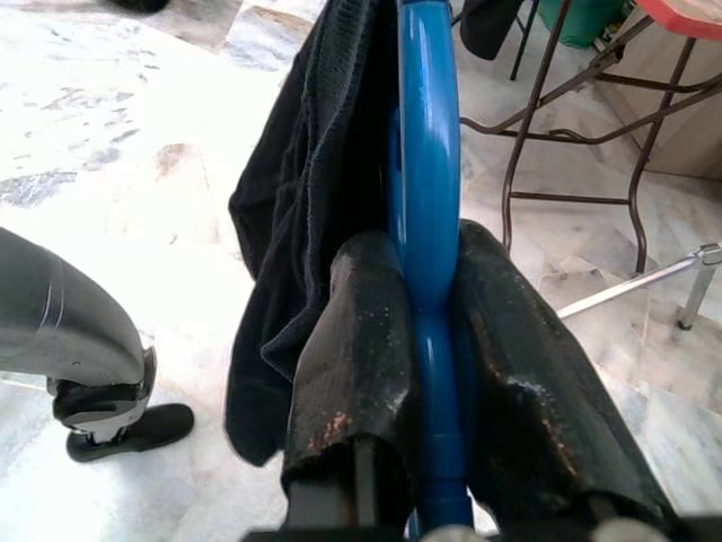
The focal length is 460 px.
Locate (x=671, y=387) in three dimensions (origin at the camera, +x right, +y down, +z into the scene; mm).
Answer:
(753, 292, 1098)

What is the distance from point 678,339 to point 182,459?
1227mm

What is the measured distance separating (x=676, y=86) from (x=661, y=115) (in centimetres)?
11.4

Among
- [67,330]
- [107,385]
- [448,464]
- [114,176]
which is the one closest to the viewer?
[448,464]

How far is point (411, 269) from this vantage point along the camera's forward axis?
0.071m

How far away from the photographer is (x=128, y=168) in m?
1.108

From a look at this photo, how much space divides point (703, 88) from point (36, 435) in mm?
1473

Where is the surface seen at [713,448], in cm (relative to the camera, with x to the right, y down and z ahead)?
(79.2, 40.8, 102.3)

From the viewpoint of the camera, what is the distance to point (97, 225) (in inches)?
39.38

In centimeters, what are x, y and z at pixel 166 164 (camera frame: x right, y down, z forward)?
(-48.8, -25.7, 114.1)

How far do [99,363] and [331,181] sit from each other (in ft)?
1.243

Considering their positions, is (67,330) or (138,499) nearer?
(67,330)

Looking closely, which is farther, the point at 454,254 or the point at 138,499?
the point at 138,499

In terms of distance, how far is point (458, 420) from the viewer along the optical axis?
0.065 metres

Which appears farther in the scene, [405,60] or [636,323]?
[636,323]

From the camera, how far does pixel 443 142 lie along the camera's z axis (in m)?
0.068

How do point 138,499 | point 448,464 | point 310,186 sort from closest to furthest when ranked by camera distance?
point 448,464 < point 310,186 < point 138,499

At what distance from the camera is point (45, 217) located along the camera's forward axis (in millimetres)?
985

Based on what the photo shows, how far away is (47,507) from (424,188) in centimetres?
87.8

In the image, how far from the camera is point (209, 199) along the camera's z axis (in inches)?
43.58

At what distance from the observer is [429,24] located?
72 mm

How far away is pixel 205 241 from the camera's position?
1.036 m
